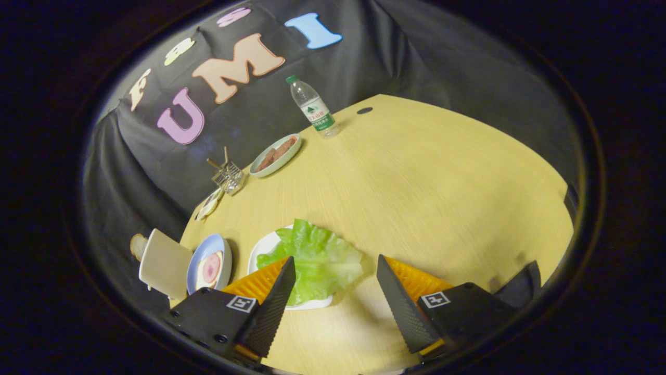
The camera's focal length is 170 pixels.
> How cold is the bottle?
I can't tell the bottle's temperature from a photo.
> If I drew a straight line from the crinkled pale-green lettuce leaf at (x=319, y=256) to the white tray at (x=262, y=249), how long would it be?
12.3 cm
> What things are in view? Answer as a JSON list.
["table", "lettuce", "white plate", "blue plate with a pinkish round item", "oval dish with brownish food", "bottle", "small rack or holder", "white chair-like object", "colorful letters", "dark cloth backdrop", "gripper jaws"]
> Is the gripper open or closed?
It is open.
